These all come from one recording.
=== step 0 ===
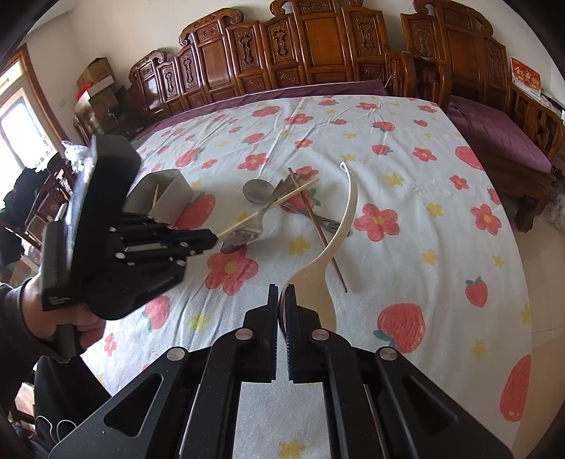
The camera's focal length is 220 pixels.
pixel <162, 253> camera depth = 6.2 in
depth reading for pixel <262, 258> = 9.7 in
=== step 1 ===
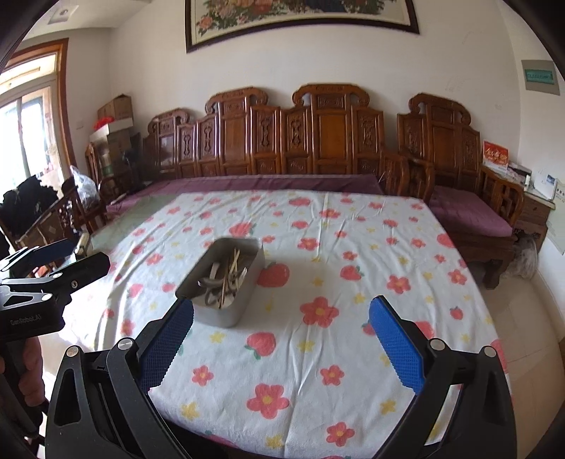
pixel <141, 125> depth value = 65.3 in
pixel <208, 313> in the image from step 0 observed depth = 8.7 in
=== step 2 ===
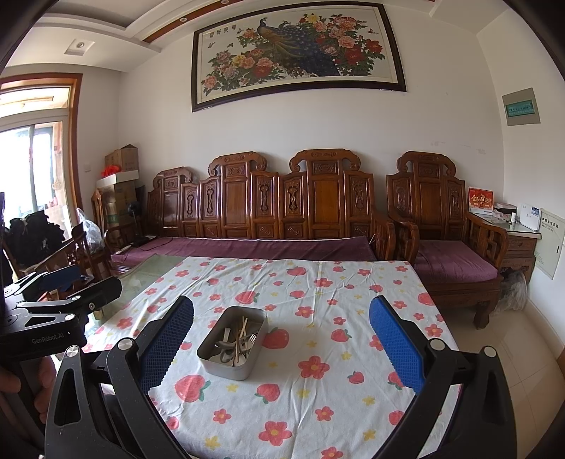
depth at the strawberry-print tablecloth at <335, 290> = 28.3 in
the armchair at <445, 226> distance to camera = 50.5 in
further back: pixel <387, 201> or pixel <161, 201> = pixel <161, 201>
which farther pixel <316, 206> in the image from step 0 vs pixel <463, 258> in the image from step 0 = pixel <316, 206> in the image from step 0
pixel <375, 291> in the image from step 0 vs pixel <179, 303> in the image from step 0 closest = pixel <375, 291> in the image from step 0
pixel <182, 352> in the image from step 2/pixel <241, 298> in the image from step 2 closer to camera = pixel <182, 352> in the image from step 2
